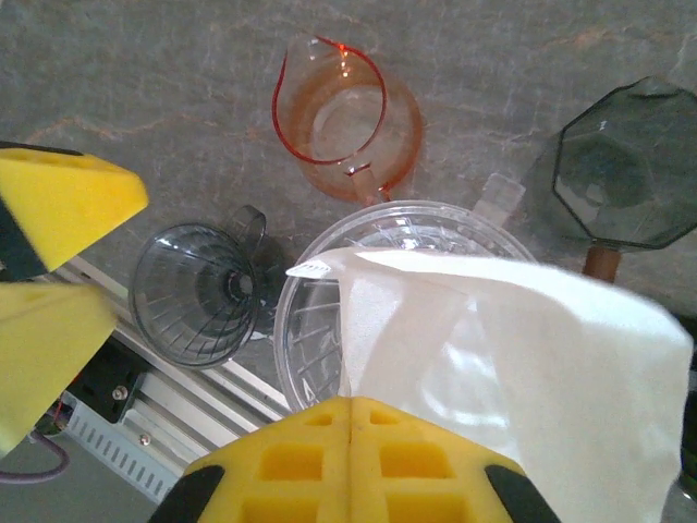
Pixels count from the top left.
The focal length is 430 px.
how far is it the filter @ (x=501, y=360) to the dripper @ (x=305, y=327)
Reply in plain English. Straight-line distance, the filter @ (x=501, y=360) to the dripper @ (x=305, y=327): 7.4 cm.
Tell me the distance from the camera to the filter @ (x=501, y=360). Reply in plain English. The camera sees the filter @ (x=501, y=360) at a depth of 14.8 cm.
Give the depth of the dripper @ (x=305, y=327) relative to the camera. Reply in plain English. As far as I can tell, the dripper @ (x=305, y=327) is 17.0 cm from the camera.
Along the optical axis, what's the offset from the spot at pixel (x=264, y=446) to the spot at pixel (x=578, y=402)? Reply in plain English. Seen from the camera, the spot at pixel (x=578, y=402) lies further off than the spot at pixel (x=264, y=446) by about 7.6 cm.
